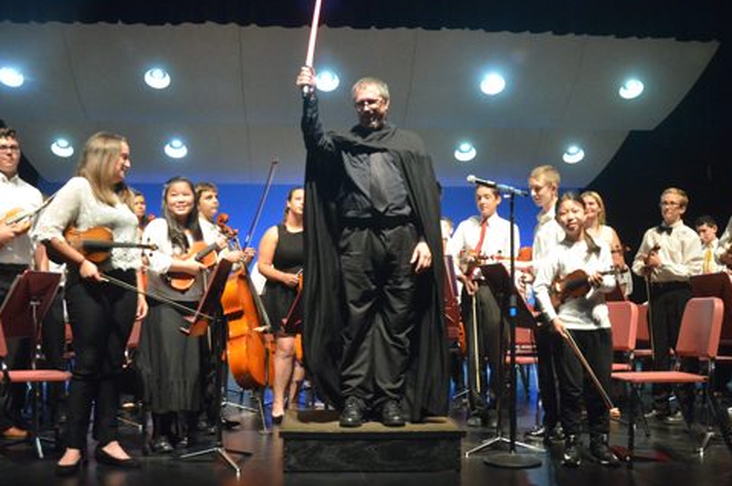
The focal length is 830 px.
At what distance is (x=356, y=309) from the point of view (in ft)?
13.0

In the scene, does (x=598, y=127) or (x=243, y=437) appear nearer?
(x=243, y=437)

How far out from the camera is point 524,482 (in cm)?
371

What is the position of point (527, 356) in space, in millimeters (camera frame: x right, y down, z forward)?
(1100, 772, 5690)

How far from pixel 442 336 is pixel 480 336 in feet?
5.31

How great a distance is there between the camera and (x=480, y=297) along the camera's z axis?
18.5ft

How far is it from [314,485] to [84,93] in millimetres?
5789

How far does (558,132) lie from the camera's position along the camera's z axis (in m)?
8.85

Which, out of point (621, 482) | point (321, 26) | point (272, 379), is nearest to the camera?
point (621, 482)

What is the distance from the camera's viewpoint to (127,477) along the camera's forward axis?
12.0 ft

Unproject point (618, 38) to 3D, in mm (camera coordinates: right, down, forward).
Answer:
(2484, -2013, 8163)

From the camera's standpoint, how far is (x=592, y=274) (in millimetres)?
4119

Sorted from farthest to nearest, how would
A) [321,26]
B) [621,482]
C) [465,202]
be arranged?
[465,202]
[321,26]
[621,482]

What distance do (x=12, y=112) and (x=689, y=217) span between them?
7.26 meters

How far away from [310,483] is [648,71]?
251 inches

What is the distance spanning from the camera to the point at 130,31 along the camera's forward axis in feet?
25.5

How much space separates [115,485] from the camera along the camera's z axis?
3501 mm

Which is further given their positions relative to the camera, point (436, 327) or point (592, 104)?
point (592, 104)

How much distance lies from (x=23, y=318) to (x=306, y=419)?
5.27 feet

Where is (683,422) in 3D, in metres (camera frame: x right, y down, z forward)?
(2.22, 1.25, 5.91)

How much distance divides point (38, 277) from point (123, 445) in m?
1.07

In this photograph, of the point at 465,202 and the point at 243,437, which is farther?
the point at 465,202

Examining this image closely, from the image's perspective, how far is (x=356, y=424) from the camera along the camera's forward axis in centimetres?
385
